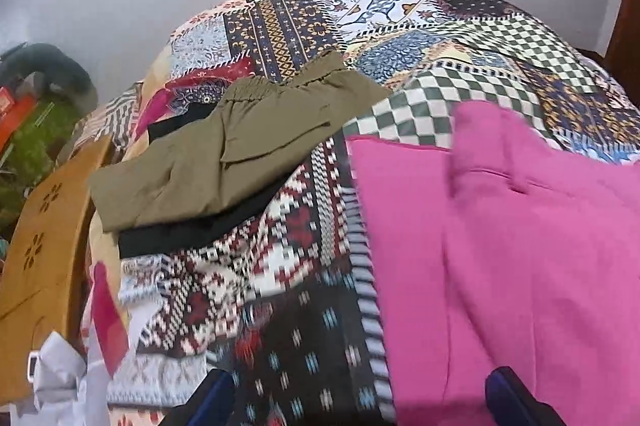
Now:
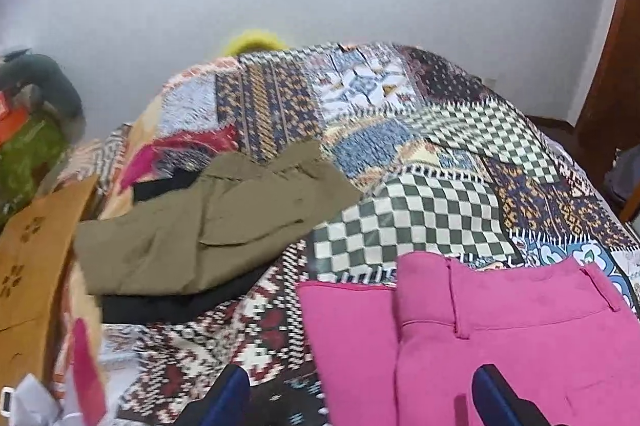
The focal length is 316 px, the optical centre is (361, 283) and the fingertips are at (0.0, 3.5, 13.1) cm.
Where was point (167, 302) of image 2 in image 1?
[188, 227]
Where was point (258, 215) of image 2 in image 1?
[281, 126]
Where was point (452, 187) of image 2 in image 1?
[488, 82]
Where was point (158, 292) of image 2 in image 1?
[177, 217]
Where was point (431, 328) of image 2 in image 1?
[489, 179]
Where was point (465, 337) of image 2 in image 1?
[528, 196]
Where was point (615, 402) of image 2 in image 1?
out of view
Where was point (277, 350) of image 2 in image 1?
[307, 249]
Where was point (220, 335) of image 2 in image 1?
[246, 251]
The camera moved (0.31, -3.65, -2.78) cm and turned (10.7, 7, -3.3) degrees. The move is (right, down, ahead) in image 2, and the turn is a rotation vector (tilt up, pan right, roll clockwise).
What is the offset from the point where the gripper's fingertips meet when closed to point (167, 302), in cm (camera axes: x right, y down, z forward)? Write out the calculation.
In image 1: (188, 227)
Lens distortion: too large to triangulate
Depth by eye ≈ 28.6 cm
Right of the camera ≈ -20.3 cm
Down from the camera ≈ 1.9 cm
Offset = (right, down, depth) - fingertips = (-20.3, 1.9, 28.6) - (0.0, 3.5, 13.1) = (-20.3, -1.6, 15.5) cm
Would closing now pinch that exact spot? no
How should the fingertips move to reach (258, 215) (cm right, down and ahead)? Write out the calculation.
In image 1: (281, 126)
Lens distortion: too large to triangulate
Depth by eye ≈ 32.5 cm
Right of the camera ≈ -11.2 cm
Down from the camera ≈ -7.4 cm
Offset = (right, down, depth) - fingertips = (-11.2, -7.4, 32.5) - (0.0, 3.5, 13.1) = (-11.2, -10.9, 19.4) cm
Would closing now pinch that exact spot? no
